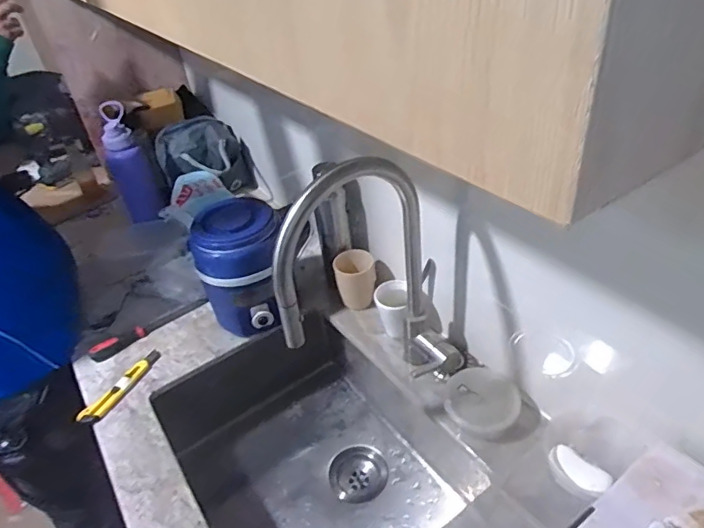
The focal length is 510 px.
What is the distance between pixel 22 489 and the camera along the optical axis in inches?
38.86

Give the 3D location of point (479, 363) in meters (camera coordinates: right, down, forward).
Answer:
(0.205, 0.161, 0.823)

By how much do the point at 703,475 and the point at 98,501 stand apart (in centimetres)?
108.5

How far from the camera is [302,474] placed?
1021 millimetres

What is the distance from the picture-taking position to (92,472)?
104.6 centimetres

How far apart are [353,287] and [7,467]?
71.2 cm

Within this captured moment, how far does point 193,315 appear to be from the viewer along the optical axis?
1.084 metres

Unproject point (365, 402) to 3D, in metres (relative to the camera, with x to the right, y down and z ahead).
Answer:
(0.029, 0.306, 1.128)

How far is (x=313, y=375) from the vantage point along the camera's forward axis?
3.880 feet

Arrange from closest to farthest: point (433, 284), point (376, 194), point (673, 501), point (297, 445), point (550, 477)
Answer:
point (673, 501), point (550, 477), point (433, 284), point (376, 194), point (297, 445)

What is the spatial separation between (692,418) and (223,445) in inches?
34.35

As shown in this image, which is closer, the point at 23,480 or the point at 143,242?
the point at 23,480

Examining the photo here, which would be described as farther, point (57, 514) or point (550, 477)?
point (57, 514)

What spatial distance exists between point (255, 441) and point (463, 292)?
23.22 inches

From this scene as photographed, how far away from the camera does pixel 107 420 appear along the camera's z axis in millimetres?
877

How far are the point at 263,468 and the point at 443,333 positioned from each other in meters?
0.517

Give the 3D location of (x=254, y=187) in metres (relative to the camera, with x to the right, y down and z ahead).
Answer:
(-0.290, -0.227, 1.516)

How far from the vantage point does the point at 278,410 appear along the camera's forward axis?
3.769ft

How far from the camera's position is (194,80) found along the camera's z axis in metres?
1.601

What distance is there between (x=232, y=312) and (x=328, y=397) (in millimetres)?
304

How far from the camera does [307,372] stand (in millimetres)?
1184

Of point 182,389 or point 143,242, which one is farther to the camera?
point 143,242

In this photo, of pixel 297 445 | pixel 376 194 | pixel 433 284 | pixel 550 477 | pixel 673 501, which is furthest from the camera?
pixel 297 445
